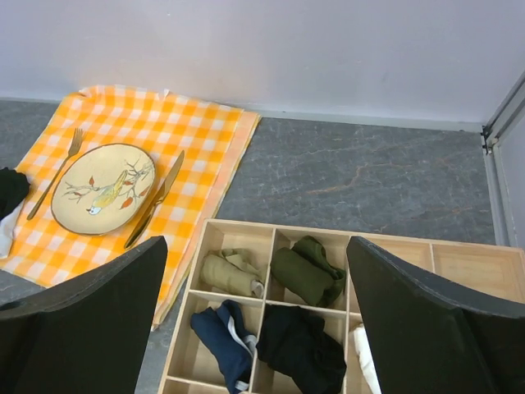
Q1. How far must you still advance to be level with the wooden tray at pixel (255, 315)?
A1. About 82 mm.

Q2. How far left/right must the TCP travel to sit in line with the wooden tray at pixel (255, 315)?
A2. Left: 5 mm.

